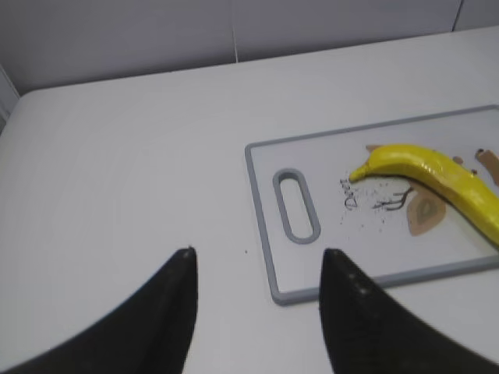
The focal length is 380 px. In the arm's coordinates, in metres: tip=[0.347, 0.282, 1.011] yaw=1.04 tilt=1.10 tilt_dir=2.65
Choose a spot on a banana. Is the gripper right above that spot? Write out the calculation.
Banana: at (425, 165)
Going straight down, the gripper lands: below the picture
Error right in the picture ≈ 0.180 m
Error up in the picture ≈ 0.250 m
Picture right, in the arm's axes = (cos(yaw), sin(yaw)) = (cos(1.04), sin(1.04)) = (0.506, 0.862)
Picture up, in the arm's axes = (-sin(yaw), cos(yaw)) = (-0.862, 0.506)
Move = error right × picture right + error up × picture up = 0.180 × (0.506, 0.862) + 0.250 × (-0.862, 0.506) = (-0.124, 0.282) m
Goal = tip + move = (0.347, 0.282) + (-0.124, 0.282) = (0.223, 0.564) m
Length of the move = √((-0.124)² + 0.282²) = 0.308 m
Lined up (within 0.02 m)? 0.308 ≥ 0.02, so no
